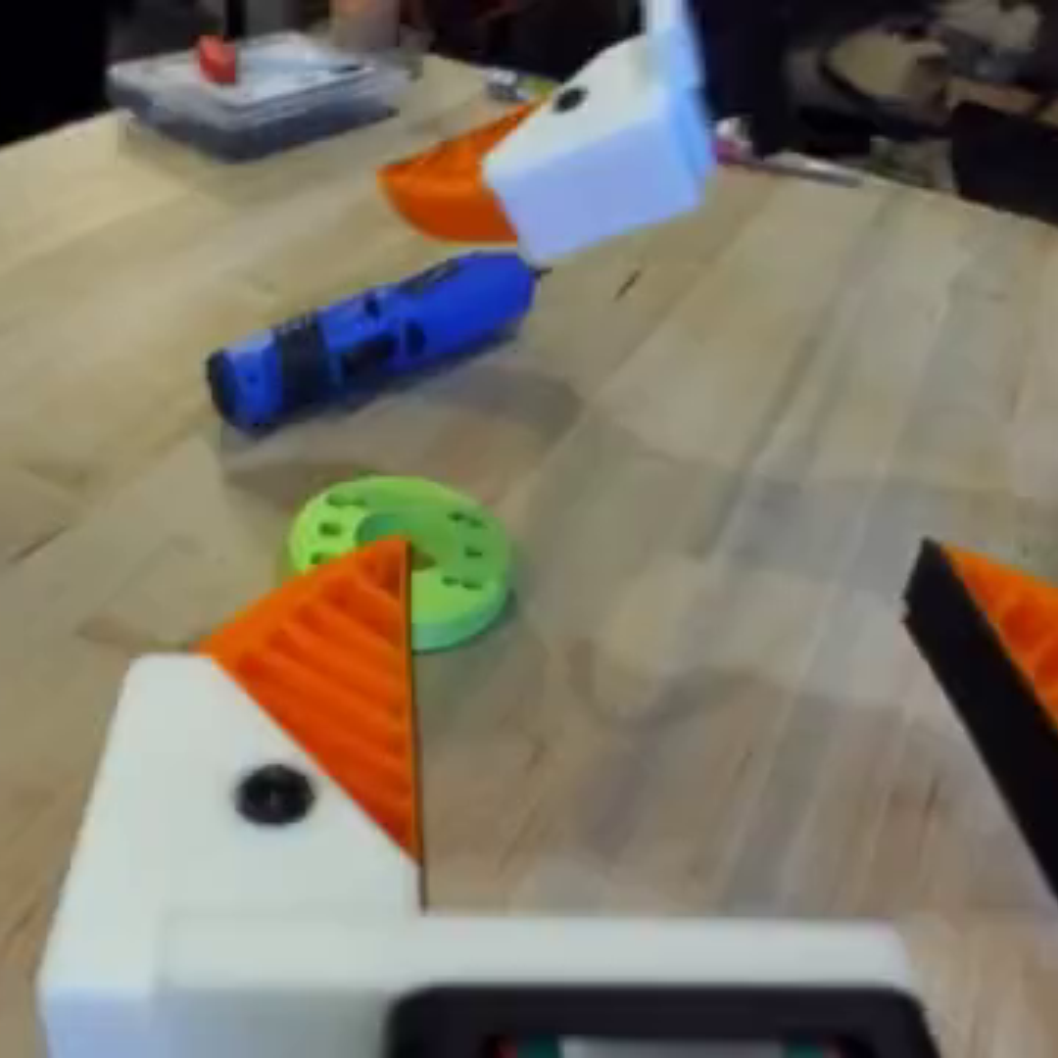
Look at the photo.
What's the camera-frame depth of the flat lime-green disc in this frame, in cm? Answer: ~40.1 centimeters.
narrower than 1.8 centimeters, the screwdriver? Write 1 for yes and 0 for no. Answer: 0
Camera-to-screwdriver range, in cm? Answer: ~51.3 centimeters.
